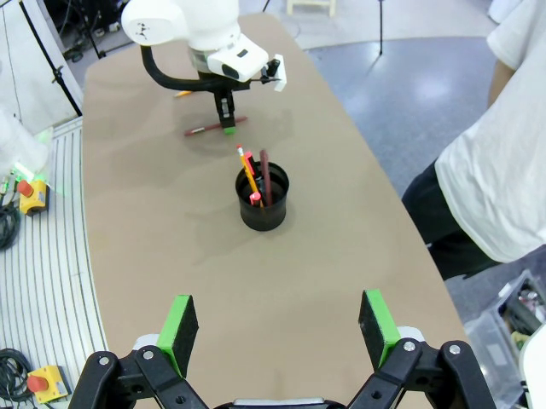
* **nearer to lens (the point at (194, 17) / the point at (279, 213)):** The point at (194, 17).
* **camera range to the point at (393, 89):** 199 cm.
* **the point at (350, 353) camera range:** 46 cm.
* **camera-to-point at (37, 327) distance:** 57 cm.
* **Euclidean the point at (393, 89)–the point at (365, 256):** 189 cm.
* **camera depth of the point at (365, 256):** 52 cm.
